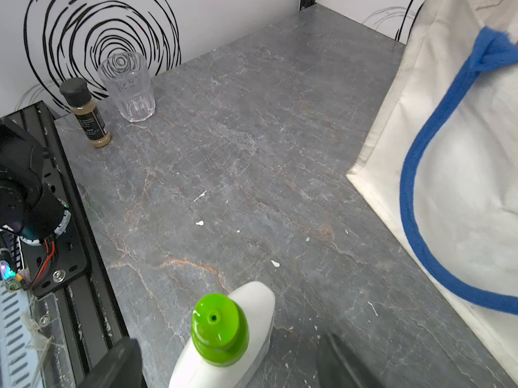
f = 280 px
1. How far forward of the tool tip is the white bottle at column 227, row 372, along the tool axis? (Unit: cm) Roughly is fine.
3
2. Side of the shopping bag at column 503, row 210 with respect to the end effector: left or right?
right
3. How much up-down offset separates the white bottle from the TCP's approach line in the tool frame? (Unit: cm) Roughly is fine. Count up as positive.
-7
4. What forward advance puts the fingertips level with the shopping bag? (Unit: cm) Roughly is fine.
12
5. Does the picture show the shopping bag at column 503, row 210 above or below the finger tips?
above
